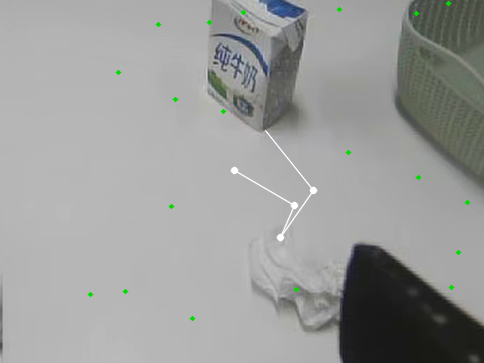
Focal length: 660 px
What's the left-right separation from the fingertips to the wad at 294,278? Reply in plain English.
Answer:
Should be 80 millimetres to the right.
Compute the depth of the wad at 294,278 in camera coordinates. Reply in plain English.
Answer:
398 millimetres or so.
